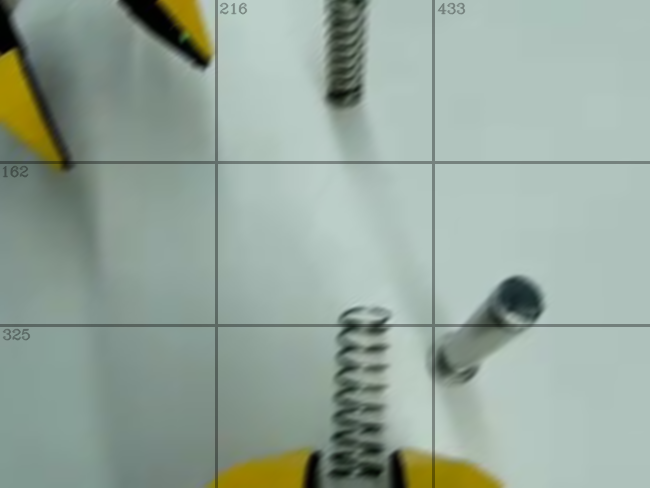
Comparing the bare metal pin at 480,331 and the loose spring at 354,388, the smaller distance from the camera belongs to the bare metal pin.
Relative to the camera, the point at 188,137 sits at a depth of 18.1 cm.
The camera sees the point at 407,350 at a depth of 13.7 cm.
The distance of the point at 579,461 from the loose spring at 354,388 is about 8.1 cm.
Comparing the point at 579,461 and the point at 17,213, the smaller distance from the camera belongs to the point at 579,461.
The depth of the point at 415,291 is 14.7 cm.
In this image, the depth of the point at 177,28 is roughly 13.9 cm.
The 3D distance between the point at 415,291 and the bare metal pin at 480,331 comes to 5.4 cm.
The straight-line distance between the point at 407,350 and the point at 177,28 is 13.6 cm.
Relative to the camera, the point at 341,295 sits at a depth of 14.7 cm.
